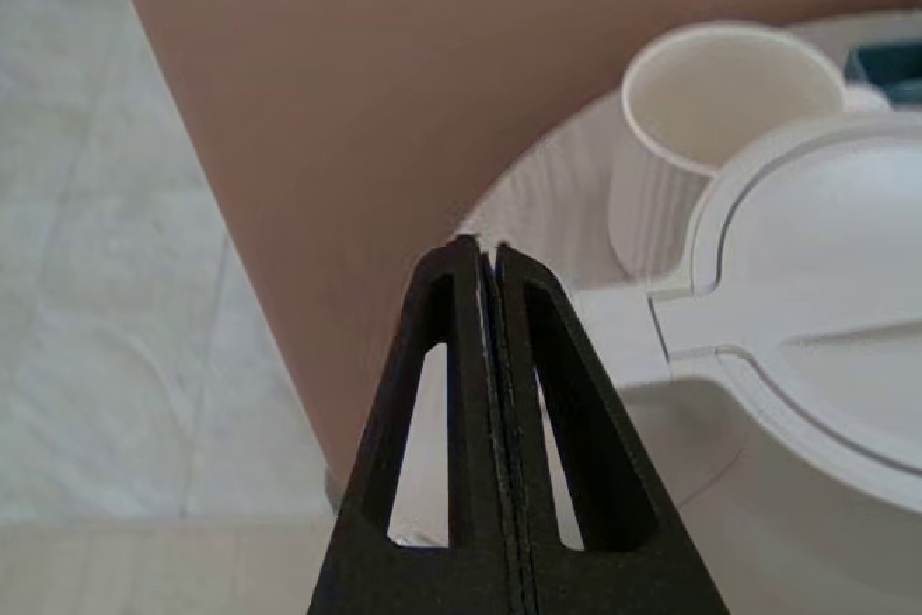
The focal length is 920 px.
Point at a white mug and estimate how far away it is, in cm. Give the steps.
Position in the image: (727, 80)
Edges: (609, 193), (810, 45)
Size in pixels = sqrt((810 - 609)^2 + (193 - 45)^2) = 250 px
Physical size: about 10.5 cm
Distance = focal length * physical size / size in pixels = 920 * 10.5 / 250 = 38.6 cm
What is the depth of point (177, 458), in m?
1.246
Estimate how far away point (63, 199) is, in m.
1.534
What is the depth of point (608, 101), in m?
0.521
